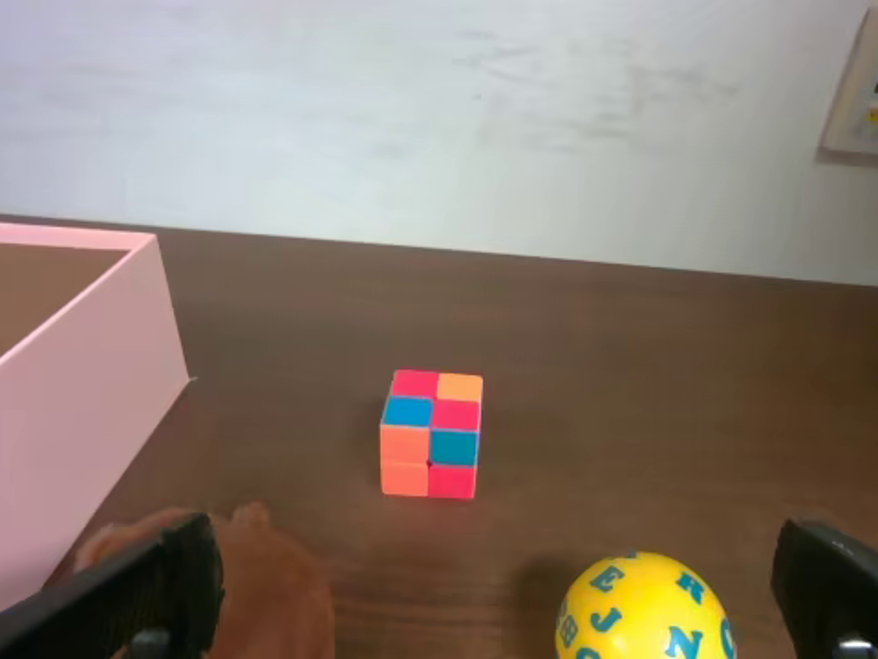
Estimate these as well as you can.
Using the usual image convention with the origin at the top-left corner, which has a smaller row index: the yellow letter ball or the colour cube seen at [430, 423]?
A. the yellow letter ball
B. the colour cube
B
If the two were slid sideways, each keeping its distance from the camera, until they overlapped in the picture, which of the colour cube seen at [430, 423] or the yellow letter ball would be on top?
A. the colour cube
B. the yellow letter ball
B
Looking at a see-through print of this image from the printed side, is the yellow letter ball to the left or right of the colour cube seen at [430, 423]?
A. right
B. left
A
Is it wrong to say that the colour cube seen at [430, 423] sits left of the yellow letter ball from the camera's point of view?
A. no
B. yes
A
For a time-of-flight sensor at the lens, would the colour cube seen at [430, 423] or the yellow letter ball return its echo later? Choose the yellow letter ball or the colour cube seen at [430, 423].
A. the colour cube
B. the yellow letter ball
A
